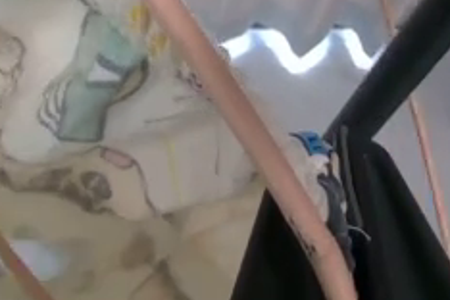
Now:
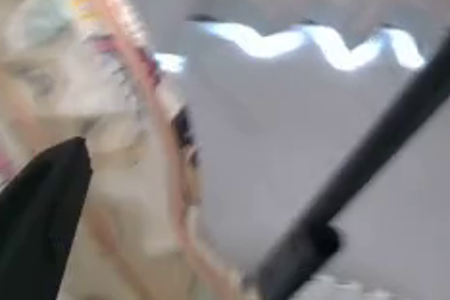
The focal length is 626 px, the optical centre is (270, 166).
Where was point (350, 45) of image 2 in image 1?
[299, 50]
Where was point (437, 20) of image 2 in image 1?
[381, 21]
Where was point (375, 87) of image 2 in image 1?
[328, 88]
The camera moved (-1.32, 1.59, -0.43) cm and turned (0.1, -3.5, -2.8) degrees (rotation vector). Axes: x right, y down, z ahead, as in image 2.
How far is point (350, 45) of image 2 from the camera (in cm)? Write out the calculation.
Same point in image 1: (299, 50)
Lens distortion: small
Without the rotation = (299, 50) rotated by (-0.1, 3.5, 2.8) degrees = (343, 53)
Disparity in y = 53 - 45 = 8 px, too small to triangulate
Estimated depth ~ 147.1 cm
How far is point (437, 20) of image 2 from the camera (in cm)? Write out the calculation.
Same point in image 1: (381, 21)
Lens distortion: small
Without the rotation = (381, 21) rotated by (-0.1, 3.5, 2.8) degrees = (428, 27)
Disparity in x = 428 - 437 = -9 px, too small to triangulate
Estimated depth ~ 146.9 cm
